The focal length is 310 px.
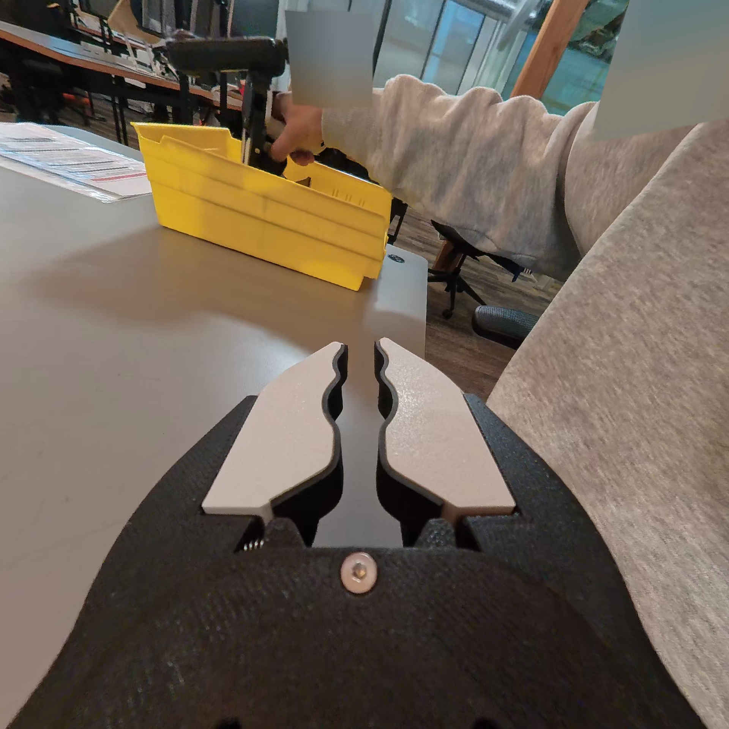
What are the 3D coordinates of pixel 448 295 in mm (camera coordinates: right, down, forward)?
(707, -576, 2571)

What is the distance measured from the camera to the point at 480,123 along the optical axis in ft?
1.121

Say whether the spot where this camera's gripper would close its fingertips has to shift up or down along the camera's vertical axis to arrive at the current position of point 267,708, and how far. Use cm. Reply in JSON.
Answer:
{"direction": "down", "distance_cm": 5.2}

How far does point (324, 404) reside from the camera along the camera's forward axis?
0.091m

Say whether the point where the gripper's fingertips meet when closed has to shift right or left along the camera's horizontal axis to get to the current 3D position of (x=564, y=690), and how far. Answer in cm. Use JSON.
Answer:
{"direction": "right", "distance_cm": 2.7}

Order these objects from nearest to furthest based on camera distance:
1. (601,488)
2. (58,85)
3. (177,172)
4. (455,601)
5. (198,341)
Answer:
(455,601), (601,488), (198,341), (177,172), (58,85)

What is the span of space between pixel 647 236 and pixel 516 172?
8.11 inches

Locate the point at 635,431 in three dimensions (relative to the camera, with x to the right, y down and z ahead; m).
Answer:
(0.161, 0.040, 0.182)

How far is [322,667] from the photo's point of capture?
4.1cm

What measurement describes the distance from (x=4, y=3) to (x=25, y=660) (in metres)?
3.890

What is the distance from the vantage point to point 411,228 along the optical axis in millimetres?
4098

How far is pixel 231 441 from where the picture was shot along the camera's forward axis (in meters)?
0.079

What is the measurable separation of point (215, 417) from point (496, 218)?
0.382 metres

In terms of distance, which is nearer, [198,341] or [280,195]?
[198,341]

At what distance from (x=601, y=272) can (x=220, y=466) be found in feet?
0.869

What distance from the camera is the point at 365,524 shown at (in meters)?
0.177

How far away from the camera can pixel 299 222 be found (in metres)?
0.355

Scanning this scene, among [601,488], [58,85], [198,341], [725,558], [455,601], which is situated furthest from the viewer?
[58,85]

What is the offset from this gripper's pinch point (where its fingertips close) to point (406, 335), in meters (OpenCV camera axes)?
(0.051, -0.025, 0.218)

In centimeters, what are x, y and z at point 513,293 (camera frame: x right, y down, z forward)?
(154.6, -73.9, 317.4)

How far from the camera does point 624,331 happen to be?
7.72 inches

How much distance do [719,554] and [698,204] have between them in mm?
188

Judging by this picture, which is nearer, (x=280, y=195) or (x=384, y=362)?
(x=384, y=362)

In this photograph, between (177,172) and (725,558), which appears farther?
(177,172)

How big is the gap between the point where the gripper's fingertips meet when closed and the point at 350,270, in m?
0.266

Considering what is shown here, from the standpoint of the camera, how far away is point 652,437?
175mm

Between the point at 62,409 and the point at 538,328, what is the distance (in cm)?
33.6
